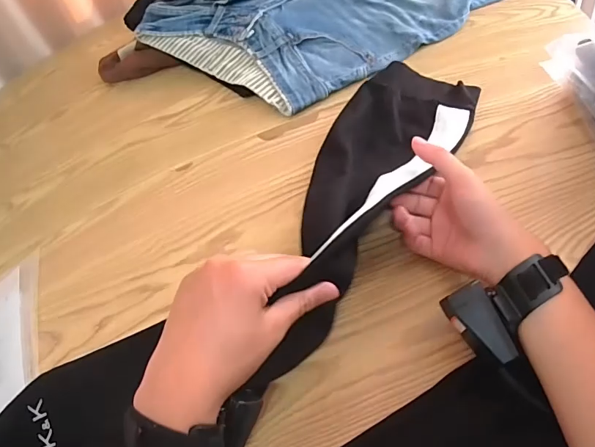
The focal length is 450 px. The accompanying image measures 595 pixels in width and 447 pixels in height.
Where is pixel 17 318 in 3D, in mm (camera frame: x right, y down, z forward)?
(-364, 103, 485)

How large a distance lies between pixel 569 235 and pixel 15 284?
0.661 m

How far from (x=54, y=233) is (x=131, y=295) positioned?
7.35 inches

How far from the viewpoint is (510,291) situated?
310mm

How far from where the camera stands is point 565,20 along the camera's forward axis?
0.592 m

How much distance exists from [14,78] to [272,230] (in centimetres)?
84.6

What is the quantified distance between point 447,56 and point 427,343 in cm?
40.1

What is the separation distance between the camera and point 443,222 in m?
0.400

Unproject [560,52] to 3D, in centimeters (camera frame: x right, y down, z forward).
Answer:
(31.1, -22.5, 46.2)

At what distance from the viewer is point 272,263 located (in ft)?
0.934

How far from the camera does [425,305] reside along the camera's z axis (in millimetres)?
384

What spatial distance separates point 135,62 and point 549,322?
69.2 cm

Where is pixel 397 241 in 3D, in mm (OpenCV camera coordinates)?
(97, 17, 428)

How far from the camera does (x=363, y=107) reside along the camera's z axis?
0.517 meters

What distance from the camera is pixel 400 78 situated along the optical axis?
543mm

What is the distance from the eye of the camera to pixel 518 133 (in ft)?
1.526

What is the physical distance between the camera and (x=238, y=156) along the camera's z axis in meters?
0.540
